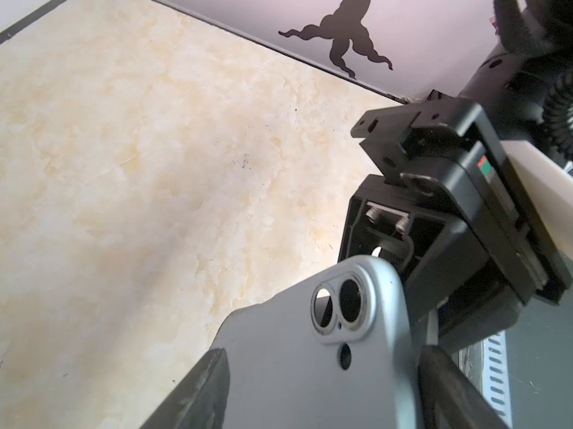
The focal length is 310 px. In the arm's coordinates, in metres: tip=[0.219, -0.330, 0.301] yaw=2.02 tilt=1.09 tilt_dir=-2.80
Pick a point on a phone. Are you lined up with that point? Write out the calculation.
Phone: pixel (324, 396)
Spot straight below the gripper: (313, 371)
Error right in the picture ≈ 0.004 m
Error up in the picture ≈ -0.008 m
Picture right, in the arm's axes = (cos(yaw), sin(yaw)) = (cos(2.02), sin(2.02)) = (-0.434, 0.901)
Picture up, in the arm's axes = (-sin(yaw), cos(yaw)) = (-0.901, -0.434)
Move = error right × picture right + error up × picture up = 0.004 × (-0.434, 0.901) + (-0.008) × (-0.901, -0.434) = (0.005, 0.007) m
New position = tip + move = (0.219, -0.330) + (0.005, 0.007) = (0.224, -0.323) m
Length of the move = √(0.005² + 0.007²) = 0.009 m
Lined up (within 0.02 m)? 0.009 < 0.02, so yes
